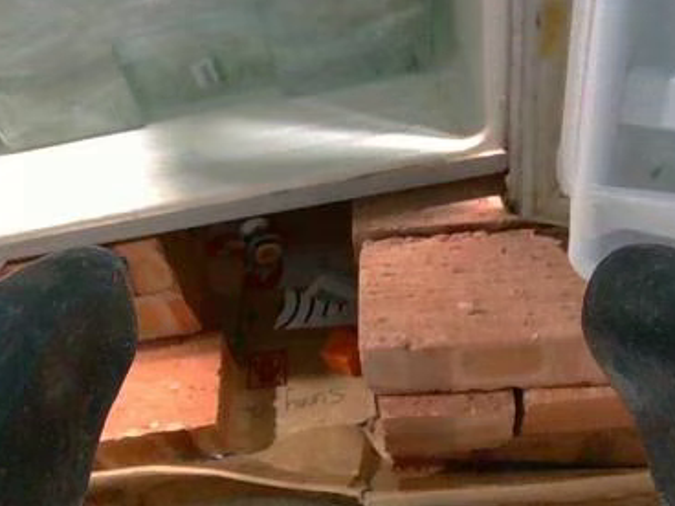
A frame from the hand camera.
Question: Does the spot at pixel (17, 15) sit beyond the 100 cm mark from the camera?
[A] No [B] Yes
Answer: [A]

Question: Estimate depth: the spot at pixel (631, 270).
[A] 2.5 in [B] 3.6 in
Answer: [B]

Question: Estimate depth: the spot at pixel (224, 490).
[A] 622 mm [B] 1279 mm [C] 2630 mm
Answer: [A]

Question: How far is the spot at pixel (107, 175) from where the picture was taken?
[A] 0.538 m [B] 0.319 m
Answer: [A]

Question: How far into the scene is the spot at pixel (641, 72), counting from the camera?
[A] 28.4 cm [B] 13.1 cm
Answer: [A]

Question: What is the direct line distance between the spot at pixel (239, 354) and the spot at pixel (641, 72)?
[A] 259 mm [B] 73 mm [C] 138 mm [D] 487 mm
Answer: [D]

